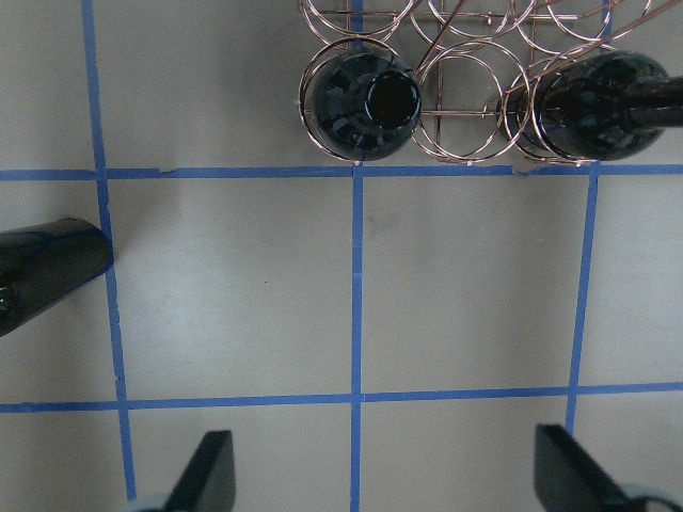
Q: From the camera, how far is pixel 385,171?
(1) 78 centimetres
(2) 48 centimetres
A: (2)
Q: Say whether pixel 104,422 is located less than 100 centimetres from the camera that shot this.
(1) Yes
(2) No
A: (1)
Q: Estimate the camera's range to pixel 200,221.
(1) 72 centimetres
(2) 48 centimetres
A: (2)
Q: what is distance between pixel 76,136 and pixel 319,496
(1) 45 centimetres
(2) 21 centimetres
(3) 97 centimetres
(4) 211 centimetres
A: (1)
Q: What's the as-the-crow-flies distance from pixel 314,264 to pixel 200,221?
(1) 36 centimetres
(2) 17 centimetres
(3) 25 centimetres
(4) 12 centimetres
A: (4)
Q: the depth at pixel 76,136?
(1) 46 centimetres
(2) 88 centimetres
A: (1)
